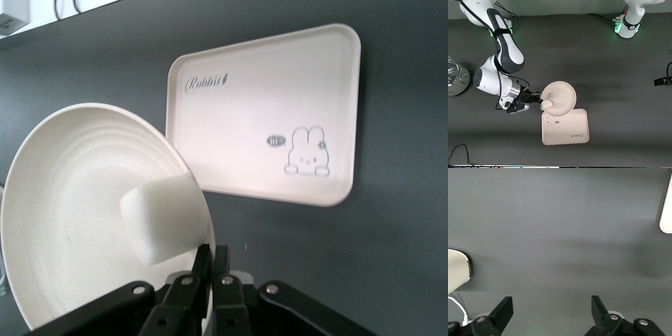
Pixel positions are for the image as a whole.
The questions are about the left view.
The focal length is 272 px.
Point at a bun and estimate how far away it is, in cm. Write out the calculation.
Pixel: (162, 218)
Edges: (126, 233), (205, 203)
Apparent size = sqrt((205 - 126)**2 + (233 - 203)**2) = 85 px
Physical size ~ 4.4 cm
Distance = focal length * physical size / apparent size = 272 * 4.4 / 85 = 14.1 cm
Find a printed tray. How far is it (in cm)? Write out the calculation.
Pixel: (266, 111)
Edges: (256, 197), (266, 38)
Apparent size = sqrt((266 - 256)**2 + (197 - 38)**2) = 159 px
Physical size ~ 23.0 cm
Distance = focal length * physical size / apparent size = 272 * 23.0 / 159 = 39.3 cm
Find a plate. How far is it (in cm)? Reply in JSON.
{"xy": [63, 224], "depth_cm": 21.0}
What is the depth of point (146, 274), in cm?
20.5
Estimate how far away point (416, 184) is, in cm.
29.5
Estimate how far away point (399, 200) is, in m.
0.304
